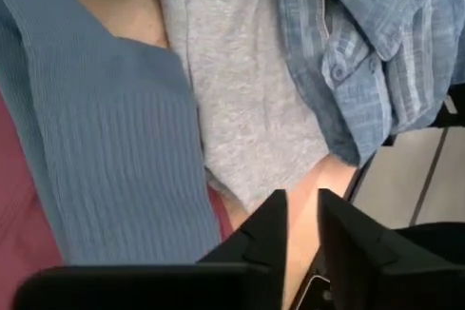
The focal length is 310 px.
The lateral and vertical move bringing the gripper in line with the maroon cloth @ (x=9, y=242) is 135 millimeters left and 38 millimeters down.
Relative to the end effector, the pale blue cloth @ (x=384, y=31) falls on the right.
Lining the jaws up with the ribbed teal cloth @ (x=99, y=99) requires a translation of 97 millimeters left and 25 millimeters up.
In my own camera frame, to point at the pale blue cloth @ (x=384, y=31) I have to go up.
The ribbed teal cloth @ (x=99, y=99) lies at roughly 153 millimeters from the camera.
Measured along the approach axis, the fingertips are short of the pale blue cloth @ (x=384, y=31) by 169 millimeters.
